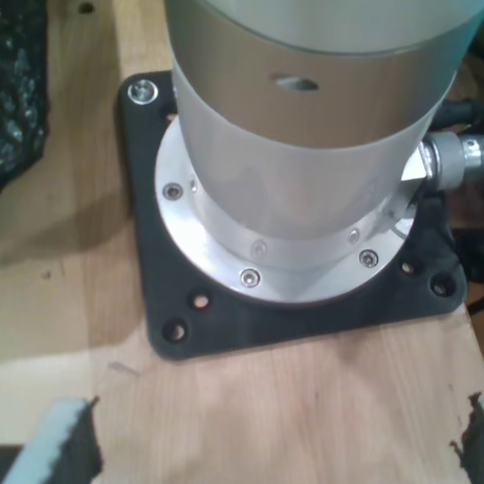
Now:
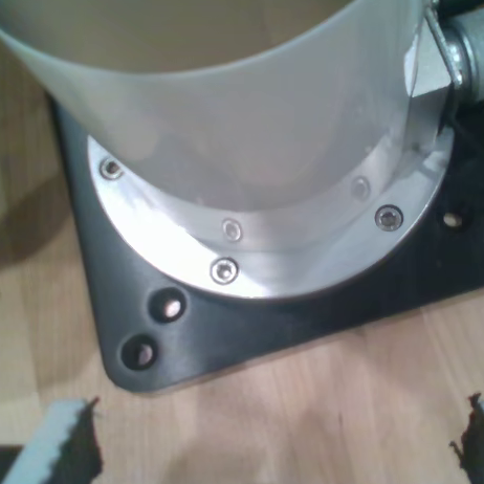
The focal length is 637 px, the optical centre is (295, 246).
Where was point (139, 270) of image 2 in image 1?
[182, 270]
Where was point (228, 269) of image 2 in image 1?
[252, 277]
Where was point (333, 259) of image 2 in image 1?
[328, 281]
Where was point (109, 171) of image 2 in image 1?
[169, 194]
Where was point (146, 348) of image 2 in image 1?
[179, 328]
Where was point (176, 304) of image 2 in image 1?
[204, 298]
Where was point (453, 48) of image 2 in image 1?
[427, 153]
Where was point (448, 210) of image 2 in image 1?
[406, 260]
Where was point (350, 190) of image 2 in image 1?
[347, 236]
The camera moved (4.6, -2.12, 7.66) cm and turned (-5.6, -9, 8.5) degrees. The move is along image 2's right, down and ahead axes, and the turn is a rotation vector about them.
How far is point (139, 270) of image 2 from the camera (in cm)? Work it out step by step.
In image 1: (182, 270)
Lens distortion: small
With the camera's turn undone = (182, 270) rotated by (5.6, 9, -8.5) degrees = (283, 217)
Shift in x = 283 - 139 = 144 px
Pixels from centre = 283 - 295 = -12 px
Depth = (focal length * move right - pixels from centre * move ahead) / shift = (637 * 4.6 - (-12) * 7.66) / 144 = (2930.2 - (-91.92)) / 144 = 3022.12 / 144 = 21.0 cm
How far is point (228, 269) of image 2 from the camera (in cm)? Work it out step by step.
In image 1: (252, 277)
Lens distortion: small
With the camera's turn undone = (252, 277) rotated by (5.6, 9, -8.5) degrees = (352, 213)
Shift in x = 352 - 228 = 124 px
Pixels from centre = 352 - 295 = 57 px
Depth = (focal length * move right - pixels from centre * move ahead) / shift = (637 * 4.6 - 57 * 7.66) / 124 = (2930.2 - 436.62) / 124 = 2493.58 / 124 = 20.1 cm
